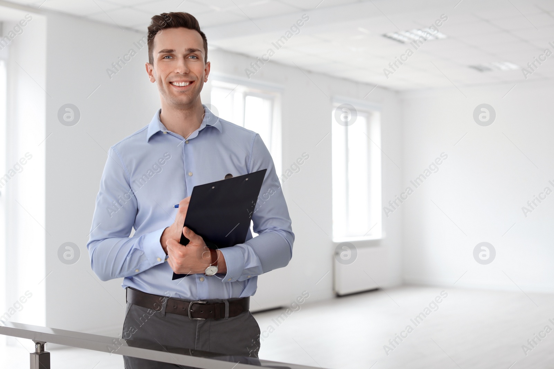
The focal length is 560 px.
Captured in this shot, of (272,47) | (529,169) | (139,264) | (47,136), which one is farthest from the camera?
(529,169)

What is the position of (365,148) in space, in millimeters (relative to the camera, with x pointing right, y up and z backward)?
(1398, 571, -8945)

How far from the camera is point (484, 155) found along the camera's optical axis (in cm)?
873

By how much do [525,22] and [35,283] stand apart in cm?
516

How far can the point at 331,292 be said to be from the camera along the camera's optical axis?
26.3ft

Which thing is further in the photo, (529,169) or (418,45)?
(529,169)

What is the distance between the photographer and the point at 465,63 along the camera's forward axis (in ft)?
23.7

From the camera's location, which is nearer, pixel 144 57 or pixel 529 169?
pixel 144 57

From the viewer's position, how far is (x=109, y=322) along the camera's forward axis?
5.35 meters

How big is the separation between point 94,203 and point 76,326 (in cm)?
114

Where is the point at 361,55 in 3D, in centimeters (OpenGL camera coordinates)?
(102, 156, -682)

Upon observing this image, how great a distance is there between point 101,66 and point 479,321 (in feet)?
15.8

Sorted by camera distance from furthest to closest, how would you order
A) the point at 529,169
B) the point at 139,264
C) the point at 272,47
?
1. the point at 529,169
2. the point at 272,47
3. the point at 139,264

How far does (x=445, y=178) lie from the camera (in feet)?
29.9

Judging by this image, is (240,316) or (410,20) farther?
(410,20)

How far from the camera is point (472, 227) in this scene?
8.85 metres

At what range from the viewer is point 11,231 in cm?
511

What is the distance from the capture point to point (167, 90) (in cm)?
151

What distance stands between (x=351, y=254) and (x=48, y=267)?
4.51m

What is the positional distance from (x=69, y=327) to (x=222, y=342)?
13.4 feet

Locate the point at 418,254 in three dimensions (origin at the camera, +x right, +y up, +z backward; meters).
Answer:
(2.37, -1.17, -9.45)

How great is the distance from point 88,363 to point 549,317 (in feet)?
16.8

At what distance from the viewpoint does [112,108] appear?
5.36m
